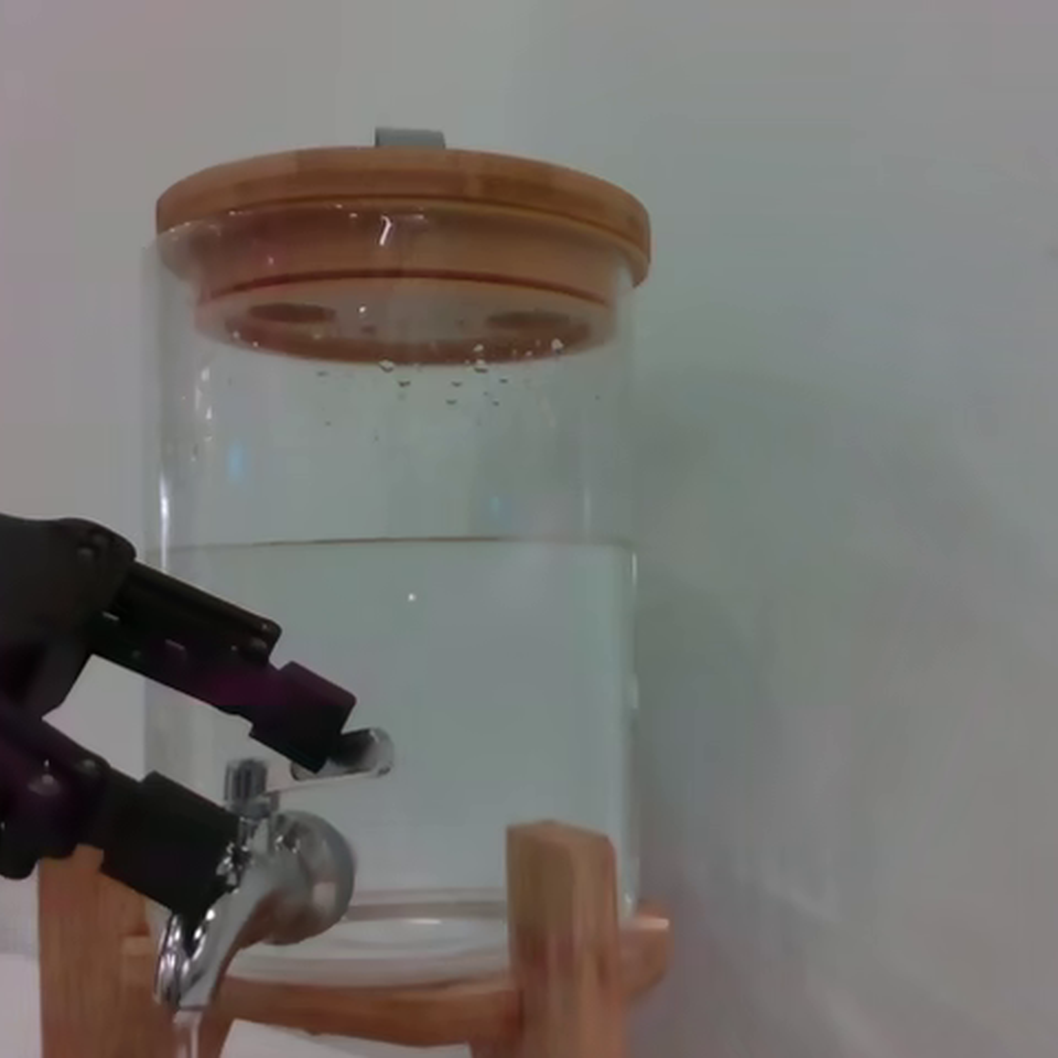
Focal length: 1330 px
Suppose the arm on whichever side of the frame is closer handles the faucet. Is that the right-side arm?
no
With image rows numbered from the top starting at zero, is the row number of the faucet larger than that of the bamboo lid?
yes
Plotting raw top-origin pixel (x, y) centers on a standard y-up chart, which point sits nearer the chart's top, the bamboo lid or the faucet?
the faucet
